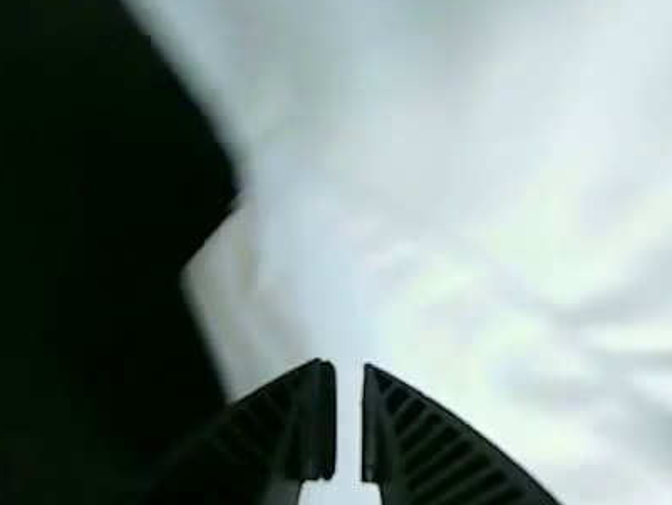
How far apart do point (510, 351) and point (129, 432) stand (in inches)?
4.20

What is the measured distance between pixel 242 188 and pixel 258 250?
16 mm

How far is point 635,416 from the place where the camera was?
0.194 m

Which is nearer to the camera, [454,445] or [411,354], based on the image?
[454,445]

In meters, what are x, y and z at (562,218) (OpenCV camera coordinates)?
(0.051, -0.008, 0.168)

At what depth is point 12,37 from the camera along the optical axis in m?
0.161

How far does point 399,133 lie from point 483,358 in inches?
2.50

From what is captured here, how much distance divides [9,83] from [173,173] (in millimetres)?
38

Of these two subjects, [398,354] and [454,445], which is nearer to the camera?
[454,445]

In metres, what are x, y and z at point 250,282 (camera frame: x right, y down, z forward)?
(-0.021, 0.007, 0.184)

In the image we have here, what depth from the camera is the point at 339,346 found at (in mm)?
191

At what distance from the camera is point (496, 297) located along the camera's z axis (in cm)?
18.0

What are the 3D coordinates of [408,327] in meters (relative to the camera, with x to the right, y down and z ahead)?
(0.018, 0.019, 0.186)

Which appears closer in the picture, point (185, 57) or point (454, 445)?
point (454, 445)

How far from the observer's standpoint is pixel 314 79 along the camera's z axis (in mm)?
158

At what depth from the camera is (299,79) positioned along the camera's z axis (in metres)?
0.158

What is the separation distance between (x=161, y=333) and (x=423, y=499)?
0.368 ft

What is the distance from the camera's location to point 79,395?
0.679 feet

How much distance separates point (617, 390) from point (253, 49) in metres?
0.122

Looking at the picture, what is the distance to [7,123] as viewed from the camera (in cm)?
17.0

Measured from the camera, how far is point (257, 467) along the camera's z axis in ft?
0.342
